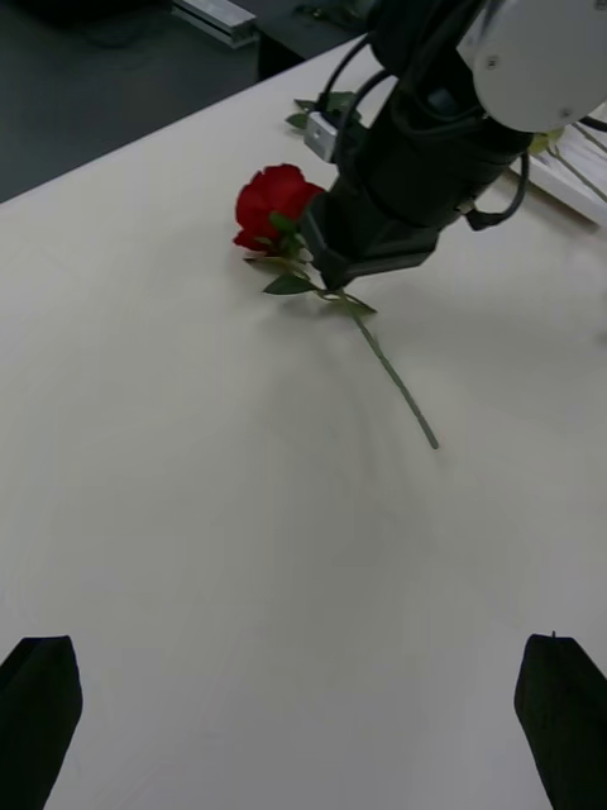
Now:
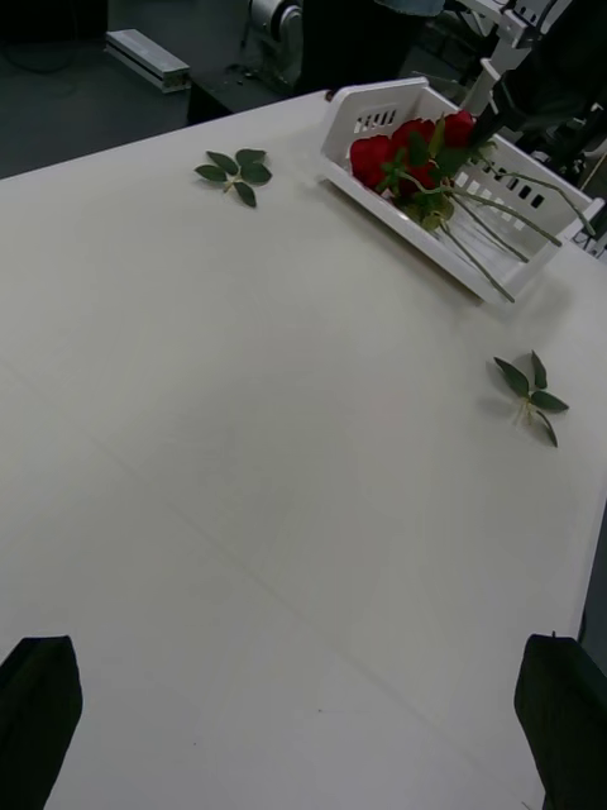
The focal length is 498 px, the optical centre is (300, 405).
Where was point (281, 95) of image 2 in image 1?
[353, 31]
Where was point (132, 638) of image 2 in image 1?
[277, 565]
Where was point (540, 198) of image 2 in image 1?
out of view
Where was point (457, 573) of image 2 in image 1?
[586, 509]
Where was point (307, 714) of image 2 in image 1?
[444, 636]
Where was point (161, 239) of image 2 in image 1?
hidden
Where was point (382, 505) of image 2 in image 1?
[503, 442]
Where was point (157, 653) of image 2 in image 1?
[301, 578]
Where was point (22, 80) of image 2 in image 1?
[100, 57]
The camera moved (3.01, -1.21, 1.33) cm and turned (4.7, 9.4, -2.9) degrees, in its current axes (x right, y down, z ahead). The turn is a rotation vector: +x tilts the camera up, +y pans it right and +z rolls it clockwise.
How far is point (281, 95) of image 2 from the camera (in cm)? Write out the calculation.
Same point in image 1: (353, 31)
Lens distortion: too large to triangulate
Depth ≈ 227.0 cm
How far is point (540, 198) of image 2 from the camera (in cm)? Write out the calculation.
Same point in image 1: out of view, so can't triangulate
Depth ≈ 78.5 cm
